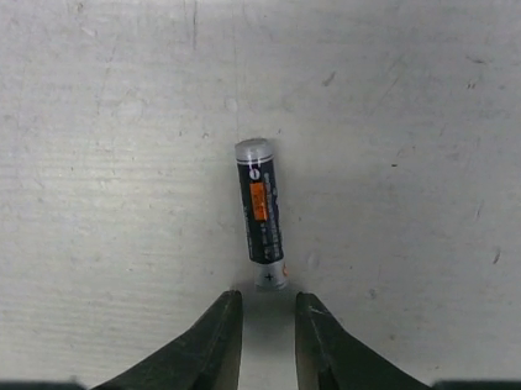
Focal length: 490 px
Find the left/right offset of the battery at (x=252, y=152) relative to the tips of the gripper. In millimetres, please. Number only. Use signs: + is left. -> +3
Measured only along the gripper's pointing direction, how far away from the fingertips is the battery? In millimetres, please. Number only. -> 19
